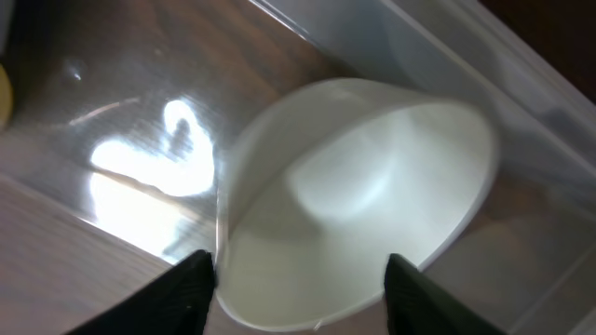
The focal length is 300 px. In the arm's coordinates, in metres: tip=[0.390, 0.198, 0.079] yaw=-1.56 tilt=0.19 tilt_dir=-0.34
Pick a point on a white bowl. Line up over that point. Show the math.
White bowl: pixel (360, 173)
Going straight down, the gripper lands at: (286, 193)
Offset right in the image ≈ 0.041 m
Offset up in the image ≈ 0.012 m
Image right, in the arm's axes = (cos(yaw), sin(yaw)) = (cos(-1.56), sin(-1.56)) = (0.011, -1.000)
Image up, in the arm's axes = (-sin(yaw), cos(yaw)) = (1.000, 0.011)
Move = offset right × image right + offset up × image up = 0.041 × (0.011, -1.000) + 0.012 × (1.000, 0.011) = (0.012, -0.041) m
Goal = tip + move = (0.390, 0.198) + (0.012, -0.041) = (0.402, 0.157) m
Length of the move = √(0.012² + (-0.041)²) = 0.043 m
Lined up to begin with (within 0.02 m)? 0.043 ≥ 0.02, so no
